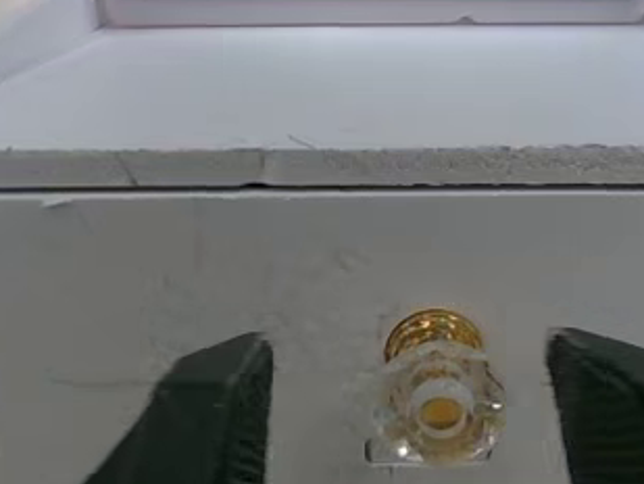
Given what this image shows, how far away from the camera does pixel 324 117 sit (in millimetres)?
125

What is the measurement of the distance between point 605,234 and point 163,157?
6.1cm

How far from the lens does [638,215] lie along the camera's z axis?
11.2 cm

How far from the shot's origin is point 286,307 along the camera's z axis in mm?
118

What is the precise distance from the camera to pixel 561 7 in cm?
22.5

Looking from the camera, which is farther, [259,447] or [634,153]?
[634,153]

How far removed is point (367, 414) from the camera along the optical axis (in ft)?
0.40

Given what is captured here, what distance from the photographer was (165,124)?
0.406 ft

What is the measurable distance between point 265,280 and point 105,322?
25 mm

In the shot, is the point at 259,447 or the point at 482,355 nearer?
the point at 259,447

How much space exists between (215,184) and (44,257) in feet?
0.09

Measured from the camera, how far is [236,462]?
73 mm

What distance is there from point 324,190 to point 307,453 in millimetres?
41

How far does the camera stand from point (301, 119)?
12.4 cm

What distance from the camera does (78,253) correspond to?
0.12 metres

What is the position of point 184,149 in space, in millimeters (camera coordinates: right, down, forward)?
(-19, -13, 112)

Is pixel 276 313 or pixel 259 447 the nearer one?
pixel 259 447

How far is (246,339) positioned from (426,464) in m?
0.04

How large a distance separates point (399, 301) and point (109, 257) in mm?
41

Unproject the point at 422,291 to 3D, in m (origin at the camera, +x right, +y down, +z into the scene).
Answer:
(0.014, 0.007, 0.116)

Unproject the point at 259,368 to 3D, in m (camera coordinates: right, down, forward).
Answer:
(-0.007, 0.014, 0.091)
